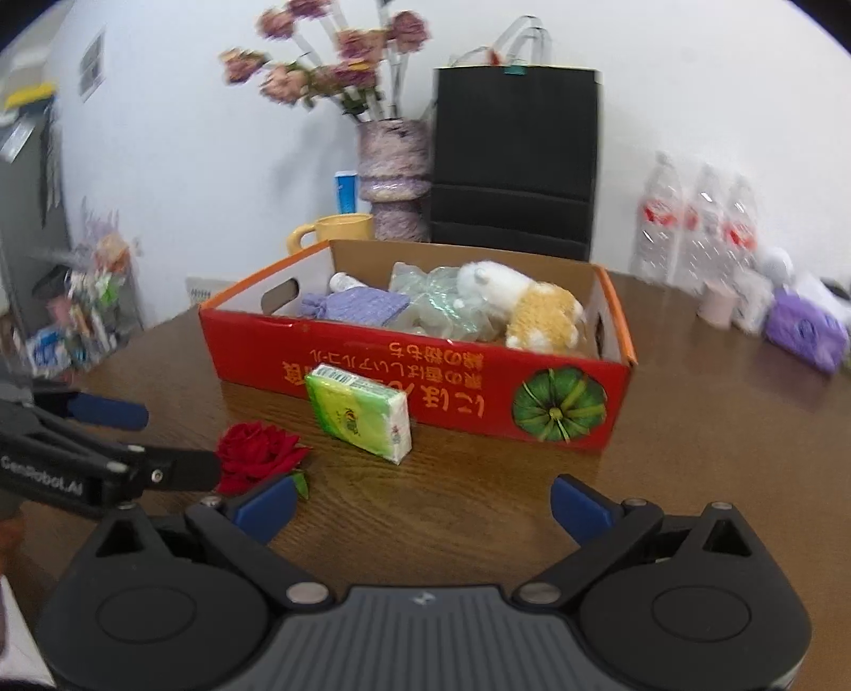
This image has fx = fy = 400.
Operator: When passing the yellow mug over to the white-and-yellow plush toy, does the object travel rightward in the photo?
Robot: yes
Operator: From the camera's view, does putting your hand on the right side of the white-and-yellow plush toy and pushing move the white-and-yellow plush toy toward the green tissue pack?
Robot: yes
Operator: If y coordinates were measured upward from the bottom edge of the photo, which of the green tissue pack or the yellow mug would have the larger y?
Robot: the yellow mug
Operator: Ranking the objects by how close they appear to the image's bottom edge, closest first, does the green tissue pack rank above the yellow mug?
Robot: yes
